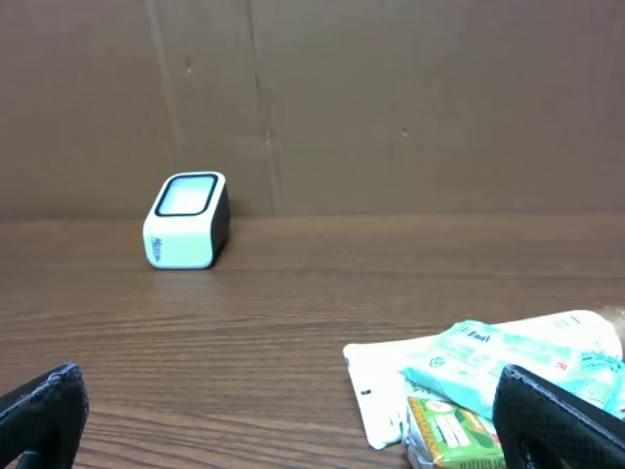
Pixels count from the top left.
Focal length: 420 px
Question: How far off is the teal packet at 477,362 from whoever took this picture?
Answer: 0.268 meters

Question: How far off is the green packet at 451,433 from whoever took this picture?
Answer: 0.234 meters

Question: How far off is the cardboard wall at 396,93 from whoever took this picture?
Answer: 0.570 meters

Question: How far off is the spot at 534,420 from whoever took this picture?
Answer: 0.083 meters

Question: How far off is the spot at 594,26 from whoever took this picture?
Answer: 0.507 meters

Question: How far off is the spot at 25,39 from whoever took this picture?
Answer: 0.610 meters

